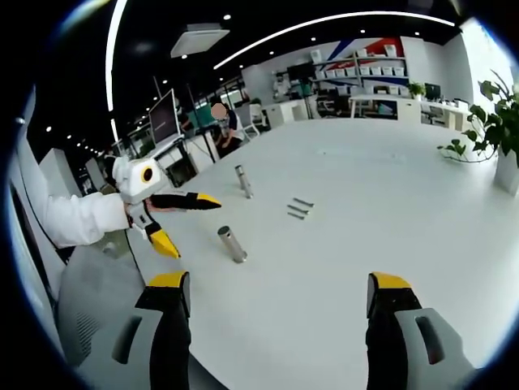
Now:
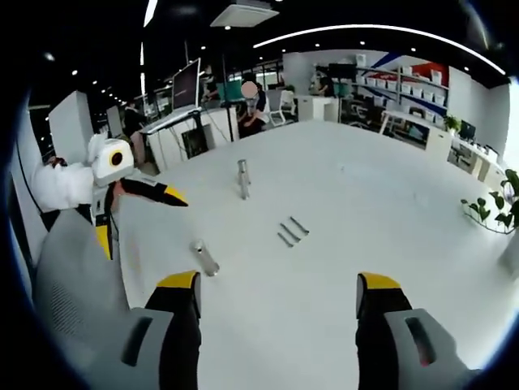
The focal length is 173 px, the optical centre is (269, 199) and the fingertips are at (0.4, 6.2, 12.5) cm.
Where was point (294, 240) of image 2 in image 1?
[303, 213]
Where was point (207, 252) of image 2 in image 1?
[234, 238]
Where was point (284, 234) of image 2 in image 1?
[293, 212]
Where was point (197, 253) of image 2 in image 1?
[226, 238]
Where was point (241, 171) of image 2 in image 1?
[240, 175]
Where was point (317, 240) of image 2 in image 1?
[322, 208]
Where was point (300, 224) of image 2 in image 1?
[304, 201]
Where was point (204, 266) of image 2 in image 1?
[233, 254]
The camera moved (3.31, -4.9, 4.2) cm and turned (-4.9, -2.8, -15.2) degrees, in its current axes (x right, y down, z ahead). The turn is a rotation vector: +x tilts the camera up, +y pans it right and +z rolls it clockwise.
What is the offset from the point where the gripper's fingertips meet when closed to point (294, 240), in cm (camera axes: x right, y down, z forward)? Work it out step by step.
Same point in image 1: (303, 213)
Lens distortion: small
Without the rotation = (303, 213) rotated by (4.9, 2.8, 15.2) degrees = (309, 208)
Shift in y = 208 - 240 = -32 px
Pixels from centre = 208 - 199 = 9 px
Depth = (focal length * move down - pixels from centre * move ahead) / shift = (173 * (-4.9) - 9 * 4.2) / (-32) = (-847.7 - 37.8) / (-32) = -885.5 / (-32) = 27.7 cm
Right of the camera ~ 4.1 cm
Down from the camera ~ 6.8 cm
Offset = (right, down, depth) - fingertips = (4.1, 6.8, 27.7) - (0.4, 6.2, 12.5) = (3.7, 0.6, 15.2) cm
Between the fingers? no
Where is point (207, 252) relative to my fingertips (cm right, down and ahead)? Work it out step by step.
Same point in image 1: (234, 238)
Lens distortion: too large to triangulate
Depth ~ 21.0 cm
Right of the camera ~ -8.3 cm
Down from the camera ~ 7.0 cm
Offset = (right, down, depth) - fingertips = (-8.3, 7.0, 21.0) - (0.4, 6.2, 12.5) = (-8.7, 0.8, 8.5) cm
Between the fingers? no
